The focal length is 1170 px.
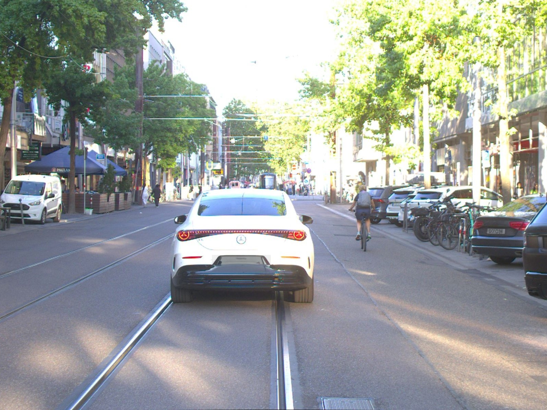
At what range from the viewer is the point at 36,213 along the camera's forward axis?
1715 inches

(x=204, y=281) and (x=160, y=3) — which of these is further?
(x=160, y=3)

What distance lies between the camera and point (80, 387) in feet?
29.3

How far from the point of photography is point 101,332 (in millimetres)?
12159

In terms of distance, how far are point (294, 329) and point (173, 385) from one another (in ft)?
11.6

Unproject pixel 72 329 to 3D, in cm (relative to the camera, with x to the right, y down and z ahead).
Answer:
(-211, 130, 1229)

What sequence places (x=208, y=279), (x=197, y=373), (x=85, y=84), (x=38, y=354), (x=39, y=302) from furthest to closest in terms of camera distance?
(x=85, y=84) → (x=39, y=302) → (x=208, y=279) → (x=38, y=354) → (x=197, y=373)

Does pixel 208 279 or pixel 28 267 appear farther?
pixel 28 267

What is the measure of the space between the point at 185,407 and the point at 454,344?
4353 millimetres

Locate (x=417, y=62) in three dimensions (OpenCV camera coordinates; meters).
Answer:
(4.92, -4.86, 40.10)

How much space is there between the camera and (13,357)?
10.3m

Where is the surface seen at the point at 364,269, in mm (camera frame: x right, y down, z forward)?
(1676, 1184, 21642)

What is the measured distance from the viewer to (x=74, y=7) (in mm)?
42966

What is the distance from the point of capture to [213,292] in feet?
46.4

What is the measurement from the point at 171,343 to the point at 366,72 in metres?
43.2

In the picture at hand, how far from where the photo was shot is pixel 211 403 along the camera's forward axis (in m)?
8.21

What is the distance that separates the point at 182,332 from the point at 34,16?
28198mm

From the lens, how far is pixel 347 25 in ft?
188

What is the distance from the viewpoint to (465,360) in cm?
1058

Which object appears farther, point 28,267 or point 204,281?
point 28,267

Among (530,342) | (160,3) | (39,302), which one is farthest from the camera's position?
(160,3)

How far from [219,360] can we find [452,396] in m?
2.40

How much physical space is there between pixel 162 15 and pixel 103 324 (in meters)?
31.7
